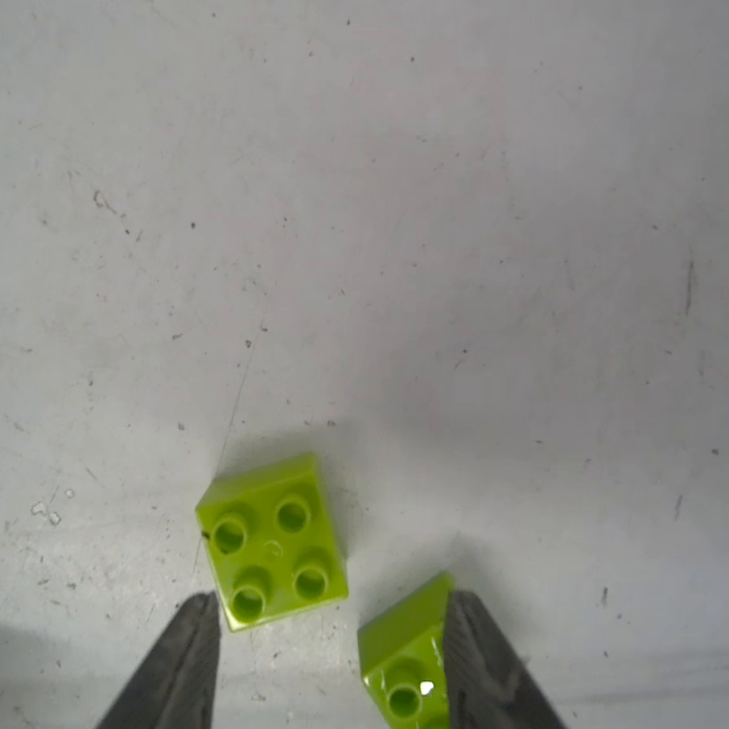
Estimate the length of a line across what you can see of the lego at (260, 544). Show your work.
True size ~ 3.1 cm
Edges: (209, 559), (332, 525)
Apparent size = sqrt((332 - 209)**2 + (559 - 525)**2) = 128 px
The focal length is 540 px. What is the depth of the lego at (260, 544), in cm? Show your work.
Depth = focal length * true size / apparent size = 540 * 3.1 / 128 = 13.1 cm
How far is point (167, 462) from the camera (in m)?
0.15
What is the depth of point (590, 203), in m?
0.15
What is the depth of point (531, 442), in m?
0.15
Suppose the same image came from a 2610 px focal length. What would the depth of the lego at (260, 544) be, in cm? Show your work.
Depth = focal length * true size / apparent size = 2610 * 3.1 / 128 = 63.2 cm
